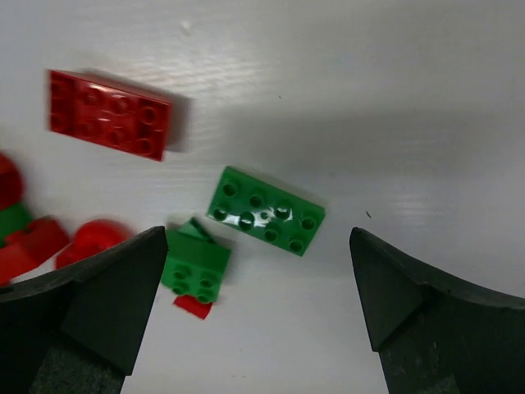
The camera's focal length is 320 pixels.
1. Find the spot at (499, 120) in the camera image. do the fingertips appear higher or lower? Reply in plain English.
In the camera image, the fingertips appear lower than the spot at (499, 120).
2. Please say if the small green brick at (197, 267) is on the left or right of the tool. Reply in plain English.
Left for the small green brick at (197, 267).
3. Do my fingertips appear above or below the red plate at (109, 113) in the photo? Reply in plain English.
The fingertips appear below the red plate at (109, 113) in the photo.
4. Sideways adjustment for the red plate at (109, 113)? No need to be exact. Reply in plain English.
Something like 0.08 m to the left.
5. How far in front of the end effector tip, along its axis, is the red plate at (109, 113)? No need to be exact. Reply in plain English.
0.05 m along the approach axis.
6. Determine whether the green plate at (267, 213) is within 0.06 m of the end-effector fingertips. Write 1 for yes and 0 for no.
1
